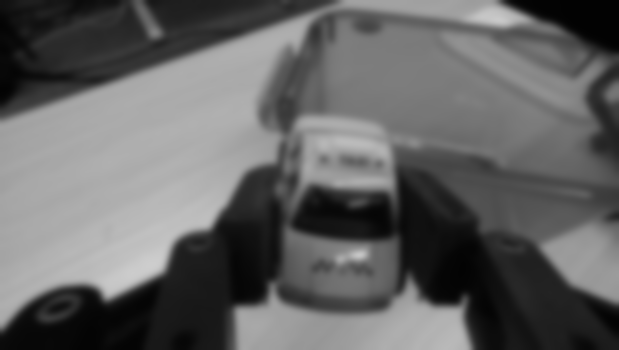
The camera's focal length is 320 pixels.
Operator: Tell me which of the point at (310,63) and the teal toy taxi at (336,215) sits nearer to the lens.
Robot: The teal toy taxi at (336,215).
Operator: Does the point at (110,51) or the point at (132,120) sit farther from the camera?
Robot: The point at (110,51).
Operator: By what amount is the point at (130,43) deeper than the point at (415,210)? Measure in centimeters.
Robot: 150.0 cm.
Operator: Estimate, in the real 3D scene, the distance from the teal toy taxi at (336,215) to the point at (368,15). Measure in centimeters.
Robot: 23.9 cm.
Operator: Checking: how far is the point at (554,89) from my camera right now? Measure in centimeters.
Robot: 27.6 cm.
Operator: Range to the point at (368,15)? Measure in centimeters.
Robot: 27.1 cm.
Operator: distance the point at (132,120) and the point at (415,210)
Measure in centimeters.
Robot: 38.3 cm.
